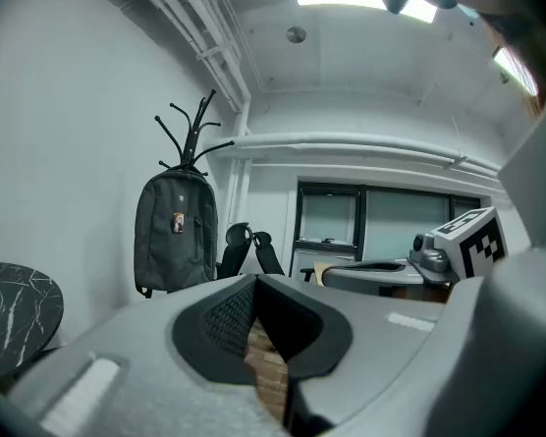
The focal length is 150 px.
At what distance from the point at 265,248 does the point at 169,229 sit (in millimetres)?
1087

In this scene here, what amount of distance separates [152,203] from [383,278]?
604 mm

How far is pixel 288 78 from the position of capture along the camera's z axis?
165.7 centimetres

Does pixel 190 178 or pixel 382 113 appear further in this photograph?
pixel 382 113

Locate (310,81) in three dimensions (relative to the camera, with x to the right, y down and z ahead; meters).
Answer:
(0.625, -2.022, 1.661)

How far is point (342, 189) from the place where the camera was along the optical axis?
1988 mm

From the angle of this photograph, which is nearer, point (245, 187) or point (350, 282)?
point (350, 282)

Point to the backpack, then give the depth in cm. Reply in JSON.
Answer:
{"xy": [175, 231], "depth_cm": 45.8}

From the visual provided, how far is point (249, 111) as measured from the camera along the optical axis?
179.8 cm

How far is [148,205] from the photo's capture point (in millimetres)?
404

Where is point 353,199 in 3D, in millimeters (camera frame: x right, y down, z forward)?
(1181, -256, 2059)

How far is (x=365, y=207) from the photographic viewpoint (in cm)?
193.4

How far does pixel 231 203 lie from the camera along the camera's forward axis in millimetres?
1799

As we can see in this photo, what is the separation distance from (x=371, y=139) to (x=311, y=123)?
798mm

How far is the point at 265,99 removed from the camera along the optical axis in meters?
1.79

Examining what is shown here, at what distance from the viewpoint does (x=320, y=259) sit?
2.10 m

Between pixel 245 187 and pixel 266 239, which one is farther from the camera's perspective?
pixel 245 187

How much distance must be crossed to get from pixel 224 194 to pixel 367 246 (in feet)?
7.39
